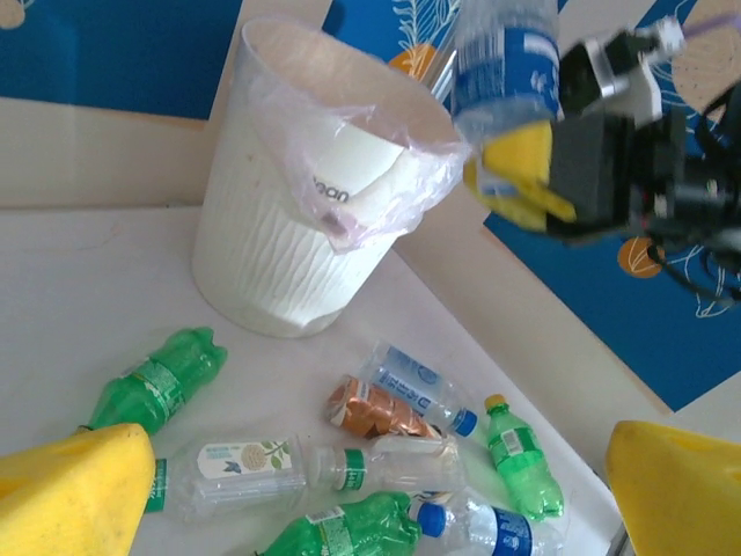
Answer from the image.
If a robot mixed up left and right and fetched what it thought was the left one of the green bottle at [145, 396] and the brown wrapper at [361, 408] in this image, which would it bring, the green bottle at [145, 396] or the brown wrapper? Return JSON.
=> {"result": "the brown wrapper"}
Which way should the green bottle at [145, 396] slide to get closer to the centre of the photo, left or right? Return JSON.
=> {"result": "right"}
